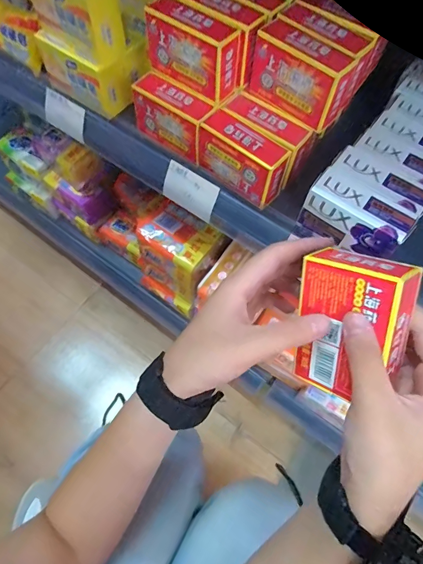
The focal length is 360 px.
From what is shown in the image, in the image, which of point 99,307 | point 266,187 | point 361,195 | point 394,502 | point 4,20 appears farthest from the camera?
point 99,307

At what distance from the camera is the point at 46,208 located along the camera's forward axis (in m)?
0.730

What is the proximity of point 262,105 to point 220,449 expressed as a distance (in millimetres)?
638

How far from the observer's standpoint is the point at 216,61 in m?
0.328

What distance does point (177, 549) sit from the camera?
1.327 ft

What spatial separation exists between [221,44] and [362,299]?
25.9cm

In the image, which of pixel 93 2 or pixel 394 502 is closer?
pixel 394 502

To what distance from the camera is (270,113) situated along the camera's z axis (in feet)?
1.202

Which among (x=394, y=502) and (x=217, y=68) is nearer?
(x=394, y=502)

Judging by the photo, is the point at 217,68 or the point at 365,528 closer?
the point at 365,528

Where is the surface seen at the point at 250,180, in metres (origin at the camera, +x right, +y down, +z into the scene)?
(0.039, -0.102, 0.361)

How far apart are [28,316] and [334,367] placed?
81.0cm

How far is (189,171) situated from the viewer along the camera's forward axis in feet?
1.335

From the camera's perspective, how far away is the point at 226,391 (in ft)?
2.465

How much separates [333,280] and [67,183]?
0.570 metres

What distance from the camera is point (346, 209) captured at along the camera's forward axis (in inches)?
12.33

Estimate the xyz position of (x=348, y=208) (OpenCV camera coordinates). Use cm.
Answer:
(12.0, -6.4, 31.3)

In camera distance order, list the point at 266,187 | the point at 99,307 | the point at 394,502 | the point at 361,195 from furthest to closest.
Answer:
the point at 99,307
the point at 266,187
the point at 361,195
the point at 394,502

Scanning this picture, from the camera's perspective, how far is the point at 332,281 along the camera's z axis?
0.220 m

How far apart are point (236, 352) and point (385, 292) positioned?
3.64 inches

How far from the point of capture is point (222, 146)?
35.6 centimetres

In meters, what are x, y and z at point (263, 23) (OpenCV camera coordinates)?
(0.049, -0.242, 0.335)

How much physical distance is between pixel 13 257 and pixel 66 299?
0.621ft
